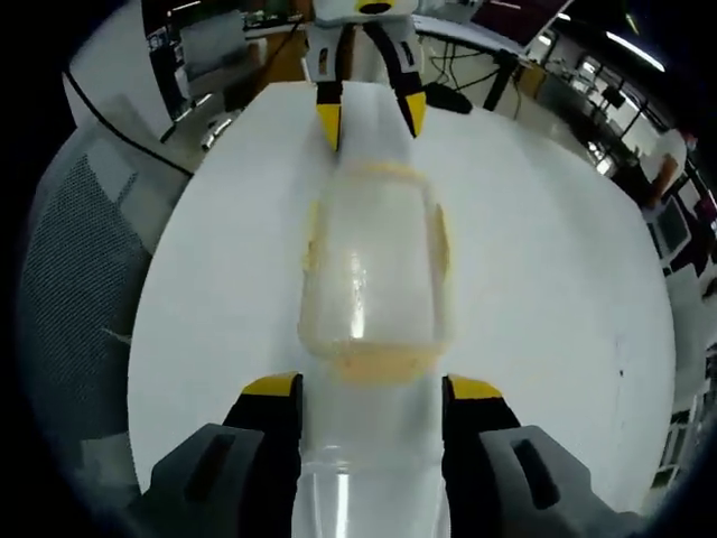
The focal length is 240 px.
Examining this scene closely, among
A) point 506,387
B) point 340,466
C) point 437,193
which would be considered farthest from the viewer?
point 437,193

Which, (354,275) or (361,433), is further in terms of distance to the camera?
(354,275)

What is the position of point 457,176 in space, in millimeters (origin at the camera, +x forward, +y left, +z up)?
(241, -102, 109)

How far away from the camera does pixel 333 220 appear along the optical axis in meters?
0.198

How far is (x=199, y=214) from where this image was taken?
192 mm

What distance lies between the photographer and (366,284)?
0.178 m

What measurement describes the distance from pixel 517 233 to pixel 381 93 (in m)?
0.310

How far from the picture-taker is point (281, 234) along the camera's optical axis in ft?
0.622

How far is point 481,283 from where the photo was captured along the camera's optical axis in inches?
7.42

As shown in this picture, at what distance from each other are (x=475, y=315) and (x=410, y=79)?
0.700 ft

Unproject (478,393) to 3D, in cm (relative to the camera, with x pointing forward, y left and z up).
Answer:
(8.2, -4.6, -5.1)

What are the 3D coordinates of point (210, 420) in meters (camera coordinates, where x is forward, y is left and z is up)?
(0.122, 0.118, -0.111)

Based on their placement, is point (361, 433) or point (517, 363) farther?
point (517, 363)

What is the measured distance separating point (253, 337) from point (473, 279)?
0.181 m

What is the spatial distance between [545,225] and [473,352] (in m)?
0.194

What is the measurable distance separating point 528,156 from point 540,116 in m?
3.591

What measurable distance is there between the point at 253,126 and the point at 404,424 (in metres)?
0.378

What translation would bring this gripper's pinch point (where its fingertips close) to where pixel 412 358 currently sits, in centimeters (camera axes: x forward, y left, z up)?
(3.1, -2.1, -0.5)

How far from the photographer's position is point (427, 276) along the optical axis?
0.609 feet

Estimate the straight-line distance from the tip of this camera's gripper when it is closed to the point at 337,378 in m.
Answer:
0.042

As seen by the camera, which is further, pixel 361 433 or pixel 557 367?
pixel 557 367

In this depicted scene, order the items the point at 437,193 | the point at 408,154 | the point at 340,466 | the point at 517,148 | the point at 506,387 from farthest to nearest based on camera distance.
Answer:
the point at 517,148, the point at 408,154, the point at 437,193, the point at 506,387, the point at 340,466

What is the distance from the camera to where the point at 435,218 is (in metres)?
0.210

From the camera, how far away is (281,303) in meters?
0.166

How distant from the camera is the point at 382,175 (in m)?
0.226

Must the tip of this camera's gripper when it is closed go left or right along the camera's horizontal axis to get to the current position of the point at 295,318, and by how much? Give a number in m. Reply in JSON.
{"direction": "left", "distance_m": 0.063}

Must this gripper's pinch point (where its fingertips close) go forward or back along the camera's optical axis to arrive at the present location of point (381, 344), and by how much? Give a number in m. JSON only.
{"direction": "forward", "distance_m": 0.033}
